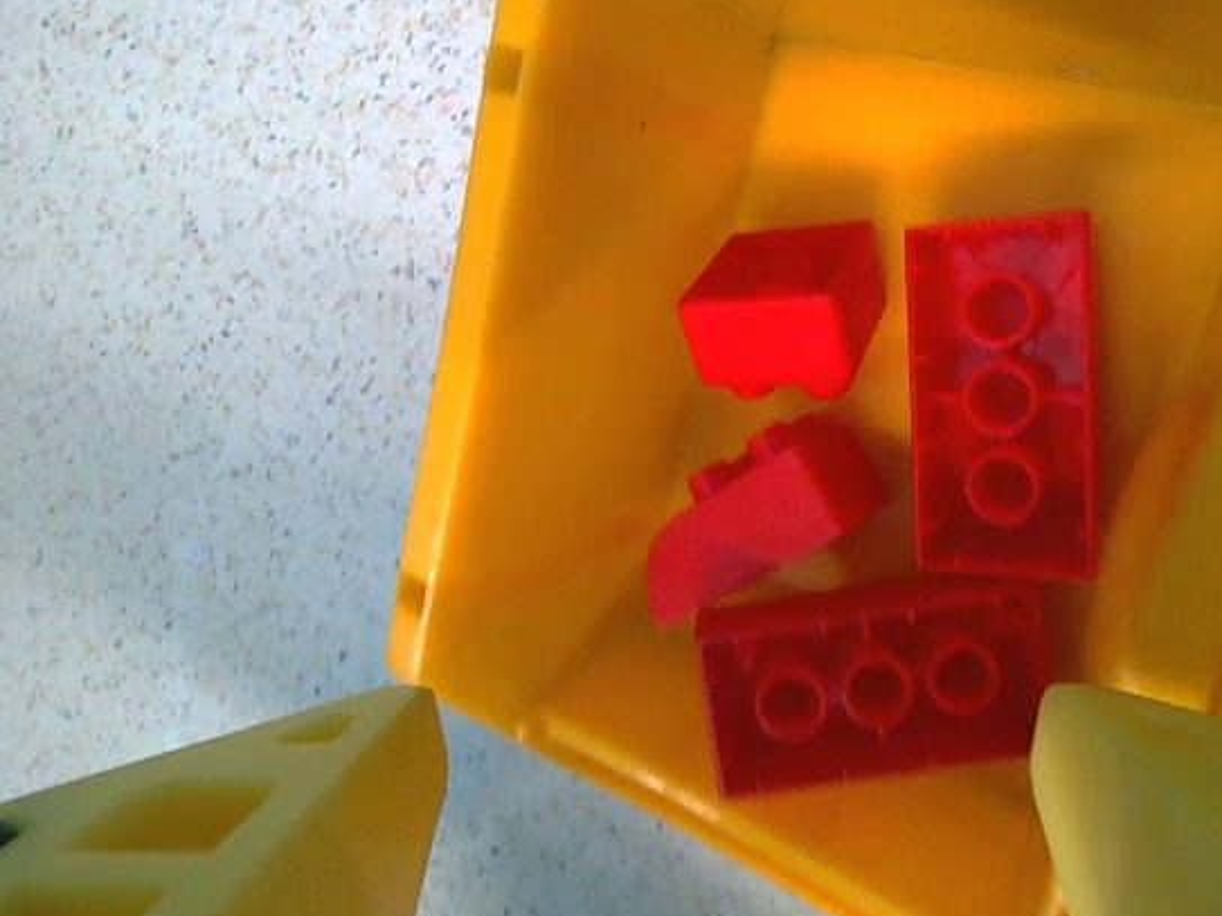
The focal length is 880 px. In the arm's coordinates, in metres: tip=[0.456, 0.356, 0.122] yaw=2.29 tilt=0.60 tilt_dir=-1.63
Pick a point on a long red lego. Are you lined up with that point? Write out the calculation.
Long red lego: at (998, 291)
Going straight down, the gripper lands at: (923, 565)
Offset right in the picture ≈ 0.013 m
Offset up in the picture ≈ 0.050 m
Picture right, in the arm's axes = (cos(yaw), sin(yaw)) = (cos(2.29), sin(2.29)) = (-0.659, 0.752)
Picture up, in the arm's axes = (-sin(yaw), cos(yaw)) = (-0.752, -0.659)
Move = offset right × picture right + offset up × picture up = 0.013 × (-0.659, 0.752) + 0.050 × (-0.752, -0.659) = (-0.046, -0.023) m
Target = tip + move = (0.456, 0.356) + (-0.046, -0.023) = (0.410, 0.333) m
Distance to move = √((-0.046)² + (-0.023)²) = 0.051 m
Lined up (within 0.02 m)? 0.051 ≥ 0.02, so no
